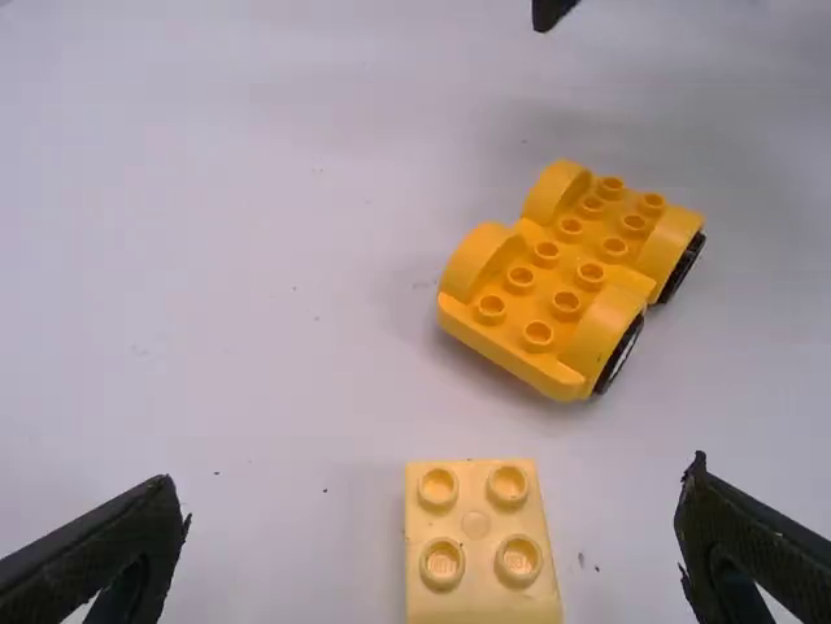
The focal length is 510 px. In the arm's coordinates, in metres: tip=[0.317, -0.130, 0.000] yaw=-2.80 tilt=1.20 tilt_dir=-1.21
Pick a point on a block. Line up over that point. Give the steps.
Block: pixel (481, 562)
Where the gripper would land: (434, 542)
Offset right in the image ≈ 0.010 m
Offset up in the image ≈ -0.005 m
Image right, in the arm's axes = (cos(yaw), sin(yaw)) = (cos(-2.80), sin(-2.80)) = (-0.942, -0.335)
Image up, in the arm's axes = (-sin(yaw), cos(yaw)) = (0.335, -0.942)
Move = offset right · image right + offset up · image up = 0.010 · (-0.942, -0.335) + (-0.005) · (0.335, -0.942) = (-0.011, 0.001) m
Target = tip + move = (0.317, -0.130) + (-0.011, 0.001) = (0.306, -0.129) m
Distance to move = √((-0.011)² + 0.001²) = 0.011 m
Already lined up (within 0.02 m)? 0.011 < 0.02, so yes
